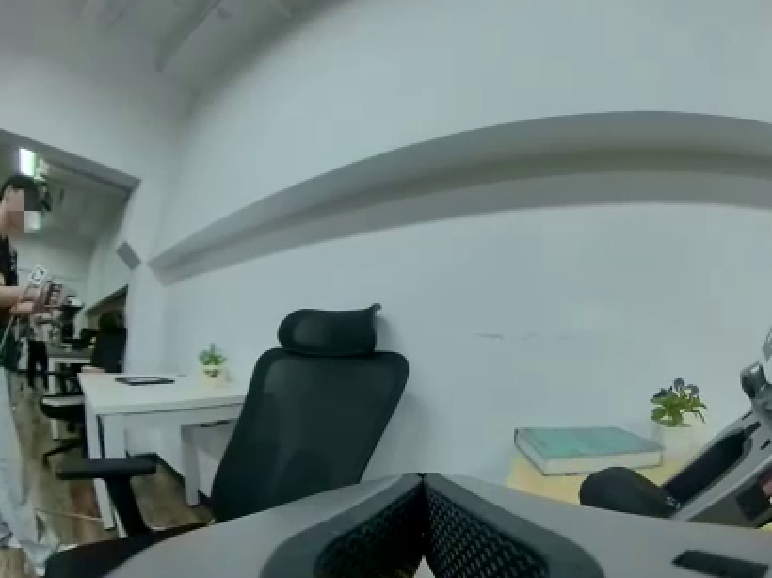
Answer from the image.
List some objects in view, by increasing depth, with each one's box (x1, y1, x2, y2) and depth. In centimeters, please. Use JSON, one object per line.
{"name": "teal book", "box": [514, 427, 663, 476], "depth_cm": 45.0}
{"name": "small potted plant", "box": [200, 345, 228, 382], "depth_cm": 111.3}

